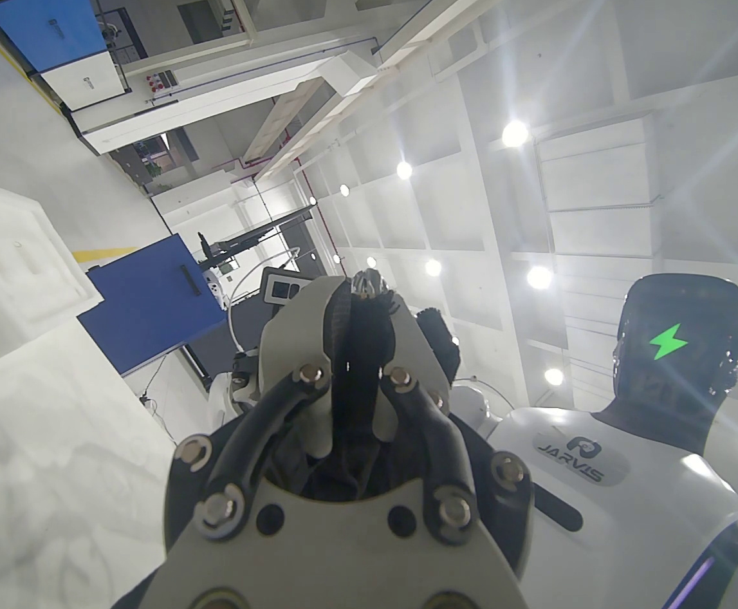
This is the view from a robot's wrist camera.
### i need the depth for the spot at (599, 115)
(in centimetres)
265.6 centimetres

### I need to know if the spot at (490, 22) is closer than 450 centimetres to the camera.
yes

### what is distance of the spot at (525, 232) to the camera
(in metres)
3.676 metres

